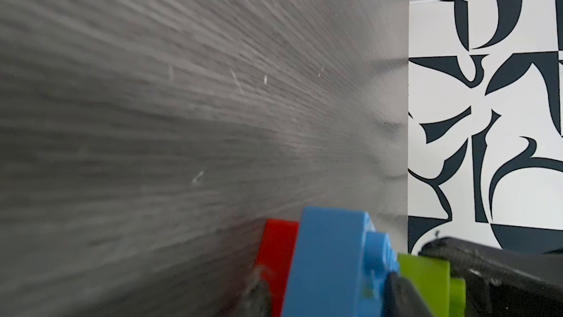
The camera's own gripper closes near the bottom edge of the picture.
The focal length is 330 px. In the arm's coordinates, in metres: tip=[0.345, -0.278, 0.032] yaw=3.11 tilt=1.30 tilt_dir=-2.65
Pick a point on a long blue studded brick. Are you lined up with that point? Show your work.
Long blue studded brick: pixel (346, 260)
Spot straight below the gripper: (286, 293)
Gap right in the picture ≈ -0.006 m (measured in the arm's xy plane; from this camera angle, the point appears right of the landing spot)
Gap up in the picture ≈ 0.015 m
Picture right, in the arm's axes = (cos(yaw), sin(yaw)) = (cos(3.11), sin(3.11)) = (-1.000, 0.032)
Picture up, in the arm's axes = (-sin(yaw), cos(yaw)) = (-0.032, -1.000)
Move = gap right * picture right + gap up * picture up = -0.006 * (-1.000, 0.032) + 0.015 * (-0.032, -1.000) = (0.006, -0.015) m
Target = tip + move = (0.345, -0.278) + (0.006, -0.015) = (0.351, -0.293) m
Length of the move = sqrt(0.006^2 + (-0.015)^2) = 0.016 m
Lined up (within 0.02 m)? 0.016 < 0.02, so yes
